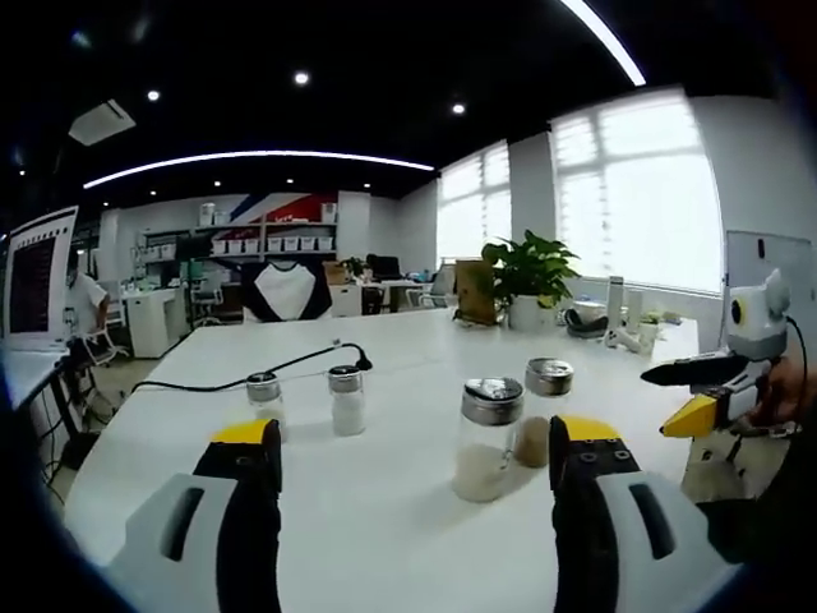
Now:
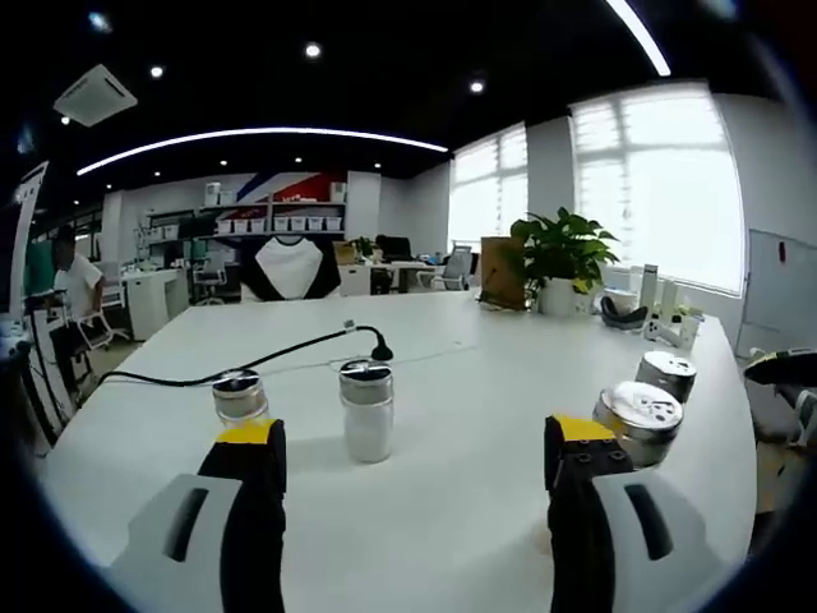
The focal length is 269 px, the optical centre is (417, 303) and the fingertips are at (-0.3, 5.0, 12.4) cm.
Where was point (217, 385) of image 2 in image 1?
[251, 381]
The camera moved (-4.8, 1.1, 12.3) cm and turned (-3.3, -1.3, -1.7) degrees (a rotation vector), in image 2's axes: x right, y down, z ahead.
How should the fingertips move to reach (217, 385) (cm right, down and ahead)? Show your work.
Match in image 1: (251, 381)
Lens distortion: significant, but it mostly cancels in the depth
Without the rotation = (251, 381) rotated by (3.3, 1.3, 1.7) degrees = (260, 359)
Shift in x = 260 - 217 = 43 px
Pixels from centre = 260 - 417 = -157 px
Depth = (focal length * move right - pixels from centre * move ahead) / shift = (269 * (-4.8) - (-157) * 12.3) / 43 = (-1291.2 - (-1931.1)) / 43 = 639.9 / 43 = 14.9 cm
Right of the camera ~ -14.5 cm
Down from the camera ~ 5.9 cm
From the fingertips = (right, down, depth) - fingertips = (-14.5, 5.9, 14.9) - (-0.3, 5.0, 12.4) = (-14.2, 0.9, 2.5) cm
Would the fingertips close on that exact spot? no
